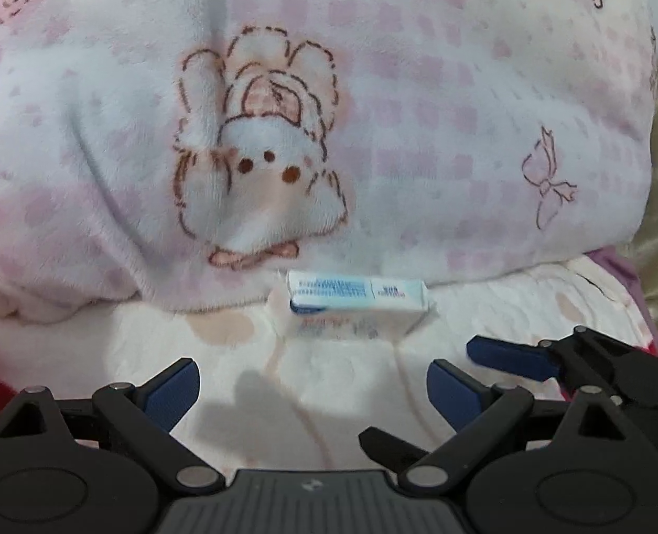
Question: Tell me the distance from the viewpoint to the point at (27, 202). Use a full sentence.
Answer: Along the camera's viewing axis, the point at (27, 202) is 14.0 centimetres out.

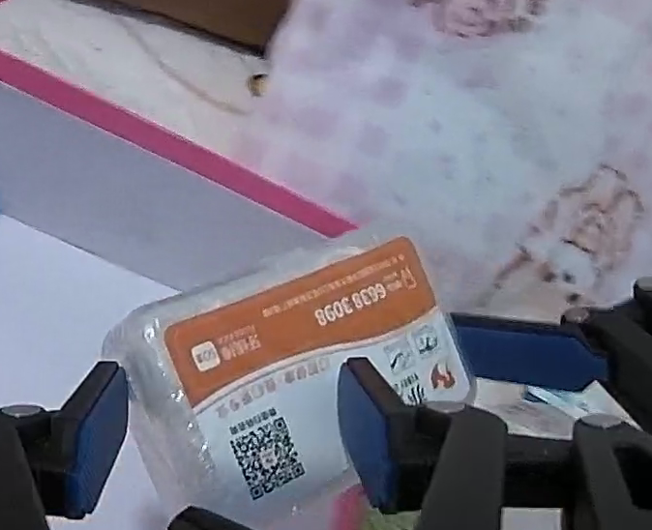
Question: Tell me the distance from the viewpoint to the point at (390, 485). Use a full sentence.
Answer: Along the camera's viewing axis, the point at (390, 485) is 11.0 centimetres out.

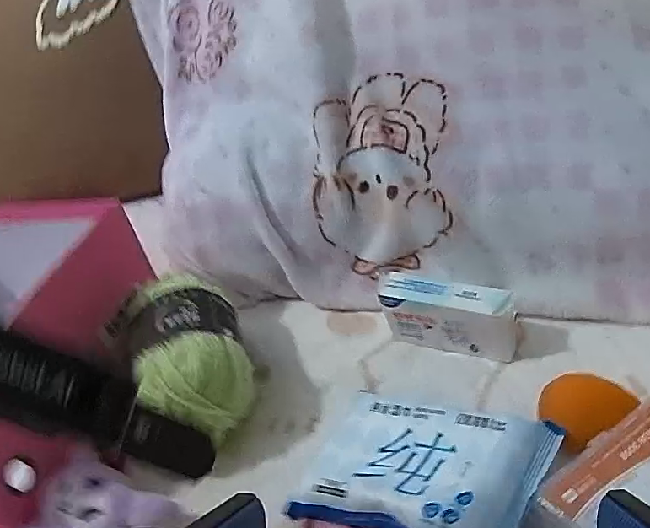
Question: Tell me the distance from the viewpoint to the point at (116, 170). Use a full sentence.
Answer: Along the camera's viewing axis, the point at (116, 170) is 61.2 centimetres out.

